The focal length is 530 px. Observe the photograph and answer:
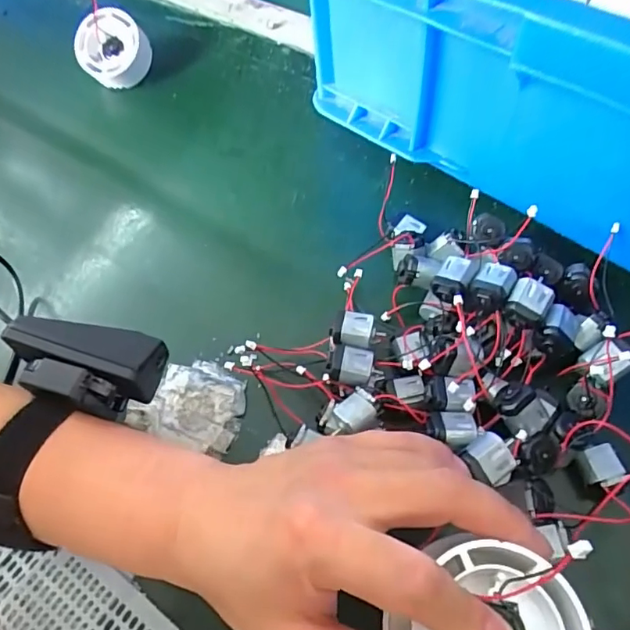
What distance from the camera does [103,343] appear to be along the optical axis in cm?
25.1

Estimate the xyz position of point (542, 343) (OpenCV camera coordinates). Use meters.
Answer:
(0.114, 0.014, 0.267)

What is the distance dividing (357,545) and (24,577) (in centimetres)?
19.2

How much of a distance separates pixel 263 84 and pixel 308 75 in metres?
0.043

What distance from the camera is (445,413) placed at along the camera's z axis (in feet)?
0.844

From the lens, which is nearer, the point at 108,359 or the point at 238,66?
the point at 108,359

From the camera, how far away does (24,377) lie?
23.9 centimetres

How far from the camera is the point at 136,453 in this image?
23.1 centimetres

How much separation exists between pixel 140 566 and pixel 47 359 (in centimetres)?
10.1

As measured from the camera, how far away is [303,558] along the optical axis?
16.7 cm

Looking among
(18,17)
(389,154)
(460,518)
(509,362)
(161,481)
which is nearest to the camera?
(460,518)

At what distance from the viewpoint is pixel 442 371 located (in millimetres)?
266

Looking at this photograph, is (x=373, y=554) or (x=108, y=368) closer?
(x=373, y=554)

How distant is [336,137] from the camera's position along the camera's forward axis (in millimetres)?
379

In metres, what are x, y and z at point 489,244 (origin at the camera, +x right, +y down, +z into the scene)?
(0.096, -0.039, 0.292)

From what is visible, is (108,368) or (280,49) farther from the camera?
(280,49)

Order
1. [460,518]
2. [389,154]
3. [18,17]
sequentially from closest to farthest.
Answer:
[460,518], [389,154], [18,17]

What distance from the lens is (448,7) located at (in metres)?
0.254

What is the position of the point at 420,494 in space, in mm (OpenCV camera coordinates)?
(36, 61, 180)

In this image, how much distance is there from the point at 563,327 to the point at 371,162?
174 mm

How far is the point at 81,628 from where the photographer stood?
24.8cm

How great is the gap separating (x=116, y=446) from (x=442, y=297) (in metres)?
0.176

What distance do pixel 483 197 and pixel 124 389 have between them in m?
0.236
